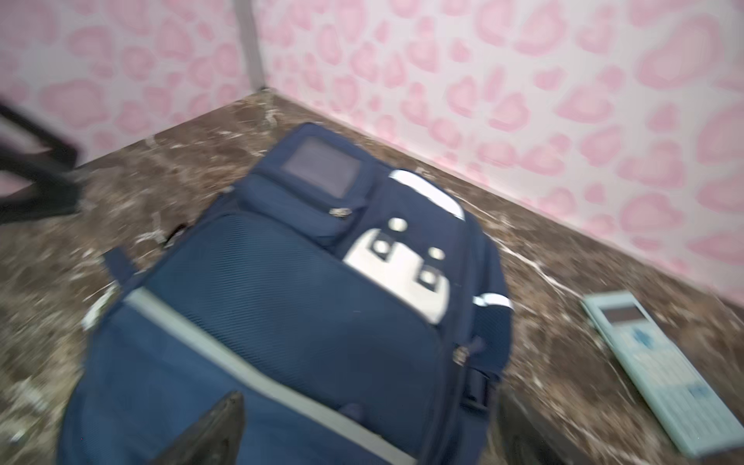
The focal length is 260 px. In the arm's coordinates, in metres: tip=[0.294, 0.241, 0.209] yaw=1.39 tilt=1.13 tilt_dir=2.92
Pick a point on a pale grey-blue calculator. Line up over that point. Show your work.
Pale grey-blue calculator: pixel (660, 374)
Spot straight below the gripper: (356, 417)
Error right in the image ≈ 0.356 m
Error up in the image ≈ 0.052 m
Image right, in the arm's axes = (cos(yaw), sin(yaw)) = (cos(1.39), sin(1.39)) = (0.180, 0.984)
Image up, in the arm's axes = (-sin(yaw), cos(yaw)) = (-0.984, 0.180)
Move = error right · image right + error up · image up = 0.356 · (0.180, 0.984) + 0.052 · (-0.984, 0.180) = (0.013, 0.360) m
Goal = tip + move = (0.294, 0.241) + (0.013, 0.360) = (0.307, 0.601) m
Distance to move = √(0.013² + 0.360²) = 0.360 m
Lined up before moving (within 0.02 m)? 0.360 ≥ 0.02, so no
